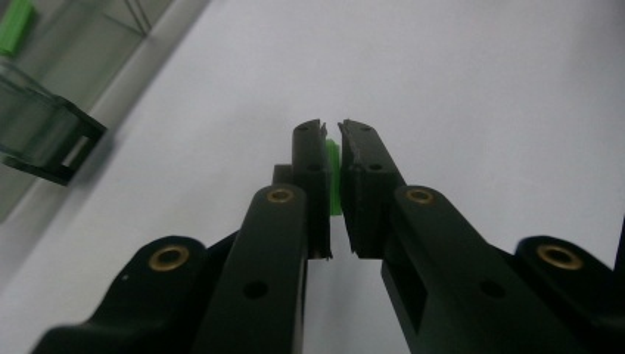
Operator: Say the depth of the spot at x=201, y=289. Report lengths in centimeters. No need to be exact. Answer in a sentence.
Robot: The spot at x=201, y=289 appears at a camera distance of 6 centimetres.
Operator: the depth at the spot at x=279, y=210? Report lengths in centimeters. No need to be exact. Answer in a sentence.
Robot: The spot at x=279, y=210 appears at a camera distance of 8 centimetres.
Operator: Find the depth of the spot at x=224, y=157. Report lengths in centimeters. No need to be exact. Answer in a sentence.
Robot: As far as I can tell, the spot at x=224, y=157 is 14 centimetres from the camera.
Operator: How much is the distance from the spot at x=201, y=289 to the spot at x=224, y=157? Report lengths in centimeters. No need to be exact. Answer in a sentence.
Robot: The distance separating the spot at x=201, y=289 and the spot at x=224, y=157 is roughly 8 centimetres.
